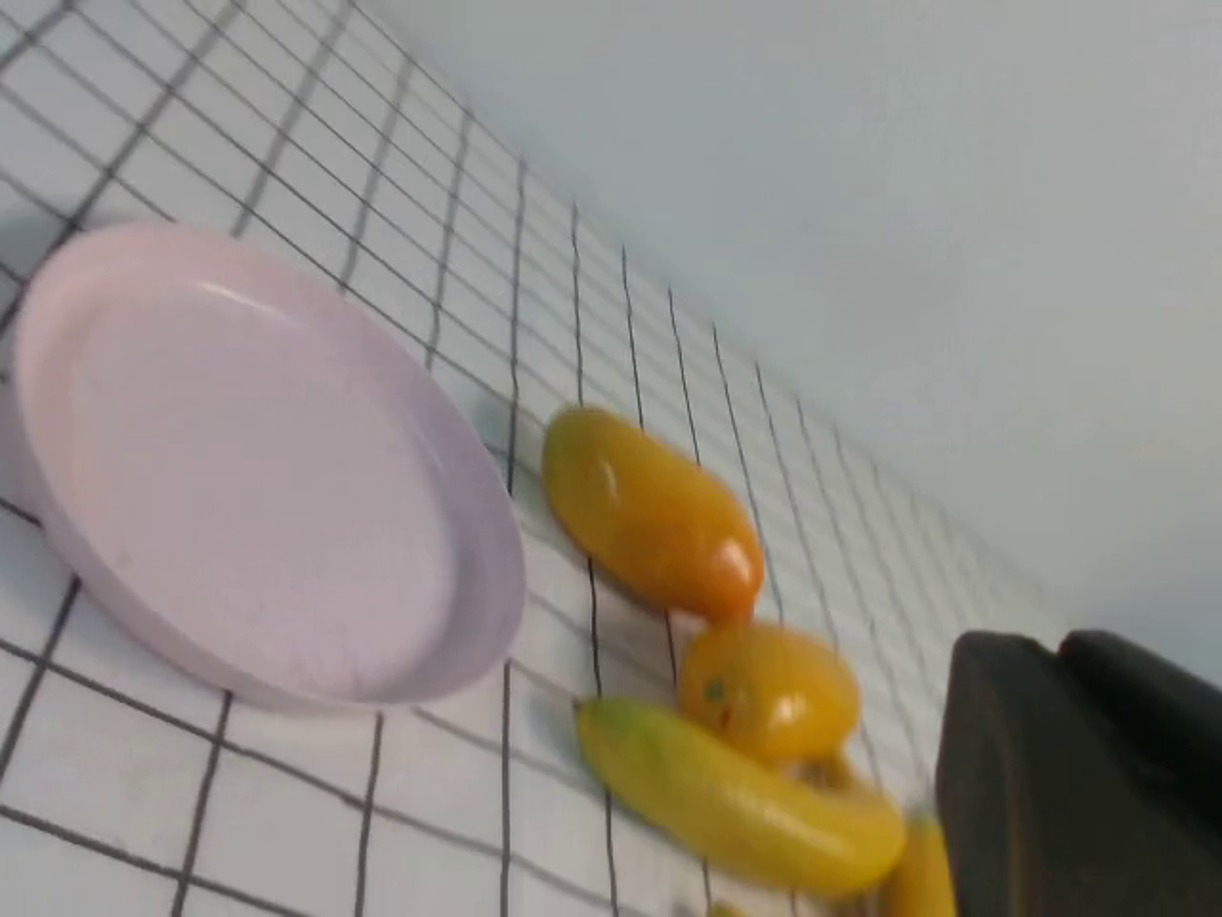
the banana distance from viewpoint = 15.4in.
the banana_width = 1.5in.
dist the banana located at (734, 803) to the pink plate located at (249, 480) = 7.6in.
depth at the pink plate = 14.4in.
